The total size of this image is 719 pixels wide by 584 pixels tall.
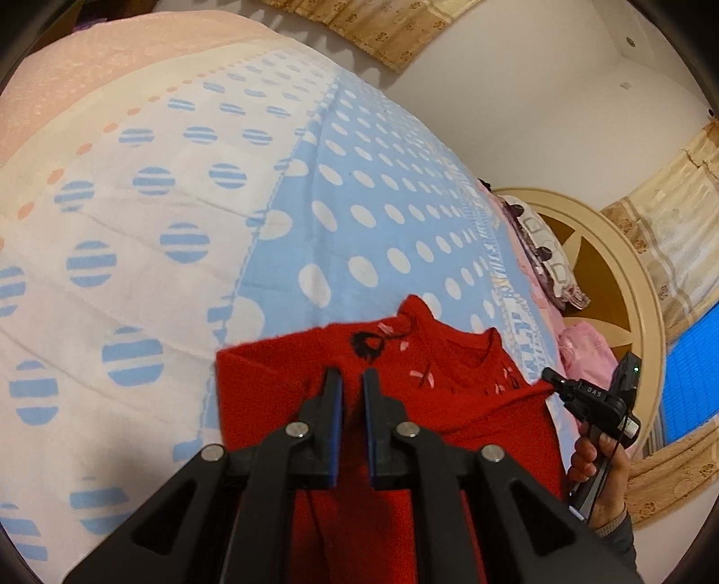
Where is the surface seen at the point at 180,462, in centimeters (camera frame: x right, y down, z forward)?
(-7.0, 6.4, 8.2)

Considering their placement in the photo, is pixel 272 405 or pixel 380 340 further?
pixel 380 340

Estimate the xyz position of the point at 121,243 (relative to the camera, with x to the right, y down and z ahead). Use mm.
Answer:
(-117, -32, 100)

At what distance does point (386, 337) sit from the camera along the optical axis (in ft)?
0.612

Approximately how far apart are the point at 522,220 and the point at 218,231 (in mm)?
1250

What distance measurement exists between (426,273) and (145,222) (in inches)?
9.90

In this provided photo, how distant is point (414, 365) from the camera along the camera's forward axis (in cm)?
19.3

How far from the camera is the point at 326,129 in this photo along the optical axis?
0.971ft

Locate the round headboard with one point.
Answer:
[629,278]

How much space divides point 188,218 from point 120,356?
0.287 ft

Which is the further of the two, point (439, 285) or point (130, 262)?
point (439, 285)

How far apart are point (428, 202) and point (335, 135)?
175 mm

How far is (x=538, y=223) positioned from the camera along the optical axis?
0.967 meters

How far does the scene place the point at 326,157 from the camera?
0.259 metres

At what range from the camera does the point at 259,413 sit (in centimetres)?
10.7

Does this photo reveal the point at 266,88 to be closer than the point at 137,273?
No

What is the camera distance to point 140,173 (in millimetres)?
118

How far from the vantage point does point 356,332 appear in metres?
0.170

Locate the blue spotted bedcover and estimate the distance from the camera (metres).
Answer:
(360, 179), 0.281 metres

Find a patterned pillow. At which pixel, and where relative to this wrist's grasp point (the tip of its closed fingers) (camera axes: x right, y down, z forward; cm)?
(548, 264), offset (77.7, -19.9, 73.8)

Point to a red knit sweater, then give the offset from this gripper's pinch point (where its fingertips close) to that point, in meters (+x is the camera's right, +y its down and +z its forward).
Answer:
(454, 360), offset (0.090, 0.012, 0.094)
